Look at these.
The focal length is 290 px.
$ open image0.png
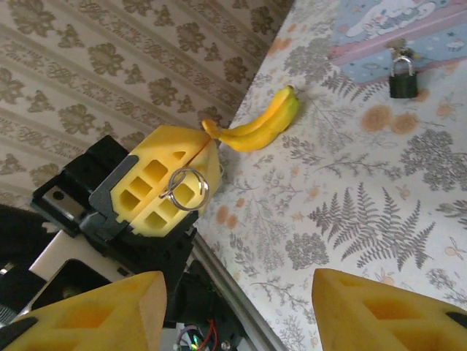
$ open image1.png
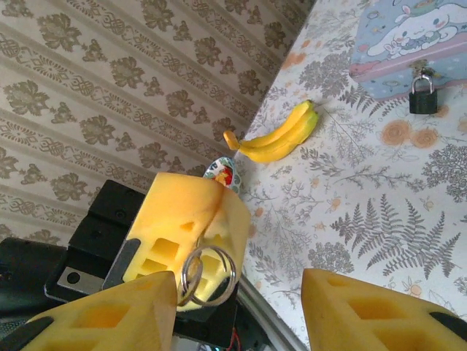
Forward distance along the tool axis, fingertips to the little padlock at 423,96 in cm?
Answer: approximately 30.1 centimetres
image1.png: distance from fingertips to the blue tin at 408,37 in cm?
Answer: approximately 40.2 centimetres
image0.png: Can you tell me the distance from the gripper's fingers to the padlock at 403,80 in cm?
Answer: approximately 35.7 centimetres
